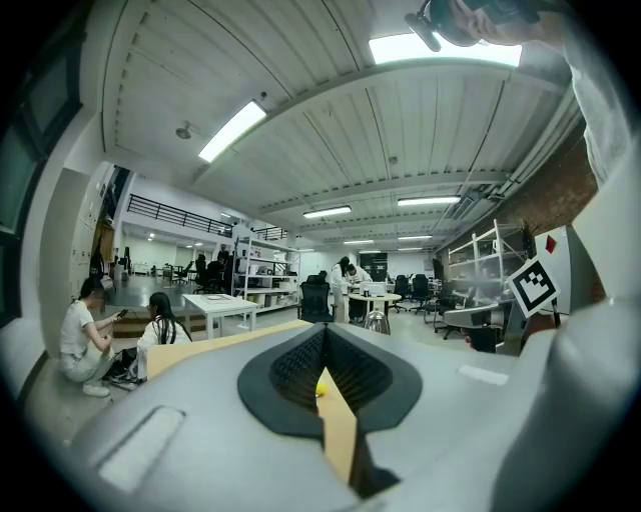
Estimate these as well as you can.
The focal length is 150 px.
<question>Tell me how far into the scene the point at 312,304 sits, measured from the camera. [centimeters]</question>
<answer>253.7 centimeters</answer>
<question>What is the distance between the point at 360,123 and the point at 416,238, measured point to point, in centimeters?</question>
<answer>424.5 centimeters</answer>
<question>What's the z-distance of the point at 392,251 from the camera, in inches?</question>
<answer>205.5 inches</answer>
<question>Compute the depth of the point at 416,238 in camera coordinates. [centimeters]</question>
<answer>455.0 centimeters</answer>
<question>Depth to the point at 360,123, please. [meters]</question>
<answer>1.449 meters</answer>
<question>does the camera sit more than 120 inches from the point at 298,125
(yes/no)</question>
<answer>no</answer>
